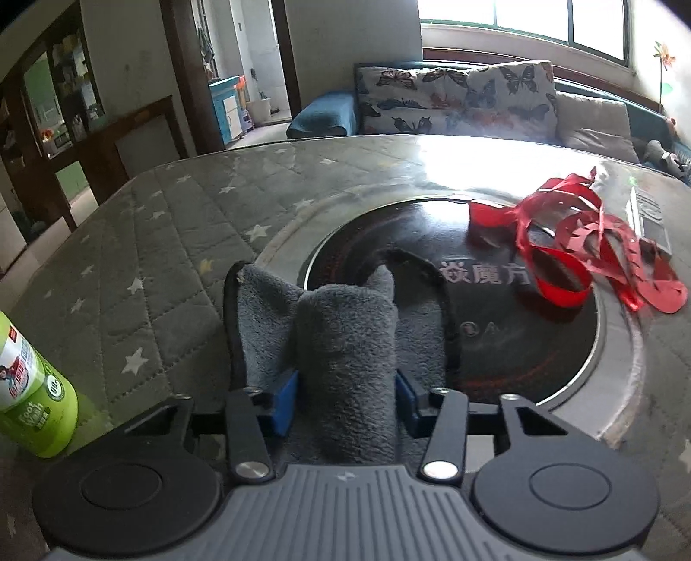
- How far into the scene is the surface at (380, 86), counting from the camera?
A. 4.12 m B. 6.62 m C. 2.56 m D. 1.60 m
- D. 1.60 m
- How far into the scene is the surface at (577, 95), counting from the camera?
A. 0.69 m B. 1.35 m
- B. 1.35 m
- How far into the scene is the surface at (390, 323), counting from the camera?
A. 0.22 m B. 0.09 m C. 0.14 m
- C. 0.14 m
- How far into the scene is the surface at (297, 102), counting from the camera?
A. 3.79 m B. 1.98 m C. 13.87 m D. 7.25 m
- B. 1.98 m
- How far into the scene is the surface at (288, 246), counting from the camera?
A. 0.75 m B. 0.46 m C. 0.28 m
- C. 0.28 m
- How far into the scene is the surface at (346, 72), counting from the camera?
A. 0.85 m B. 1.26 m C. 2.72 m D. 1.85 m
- D. 1.85 m
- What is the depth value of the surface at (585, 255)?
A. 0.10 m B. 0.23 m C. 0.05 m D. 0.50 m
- B. 0.23 m
